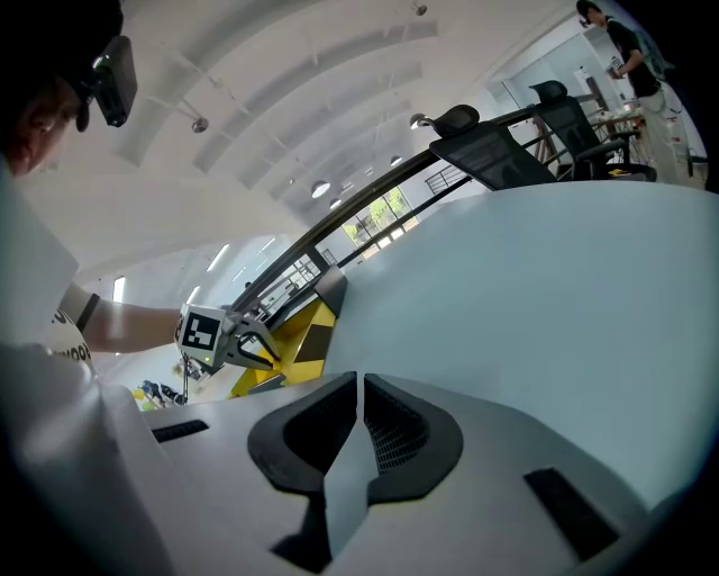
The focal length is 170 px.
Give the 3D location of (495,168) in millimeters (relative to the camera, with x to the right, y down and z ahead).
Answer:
(505, -456, 456)

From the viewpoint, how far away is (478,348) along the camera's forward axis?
0.387 feet

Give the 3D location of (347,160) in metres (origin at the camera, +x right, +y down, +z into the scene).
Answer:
(-0.434, -4.058, 4.577)

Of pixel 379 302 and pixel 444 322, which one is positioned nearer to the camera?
pixel 444 322

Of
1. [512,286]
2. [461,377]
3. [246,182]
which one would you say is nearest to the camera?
[461,377]

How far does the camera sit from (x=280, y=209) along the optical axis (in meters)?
4.84

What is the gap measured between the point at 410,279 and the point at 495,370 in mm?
216

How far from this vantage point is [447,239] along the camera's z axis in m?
0.34

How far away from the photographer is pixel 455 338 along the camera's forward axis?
0.462 feet

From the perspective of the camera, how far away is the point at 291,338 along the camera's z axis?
1.312ft

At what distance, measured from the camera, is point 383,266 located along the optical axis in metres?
0.46

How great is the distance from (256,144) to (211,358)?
4335 mm

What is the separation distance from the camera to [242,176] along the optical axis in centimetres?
304.8

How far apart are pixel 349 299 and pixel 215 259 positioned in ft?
18.69

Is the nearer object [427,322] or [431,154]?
[427,322]

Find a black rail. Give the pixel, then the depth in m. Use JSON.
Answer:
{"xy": [373, 188], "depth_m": 0.727}

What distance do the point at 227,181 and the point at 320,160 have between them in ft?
8.42

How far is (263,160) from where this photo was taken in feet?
10.01
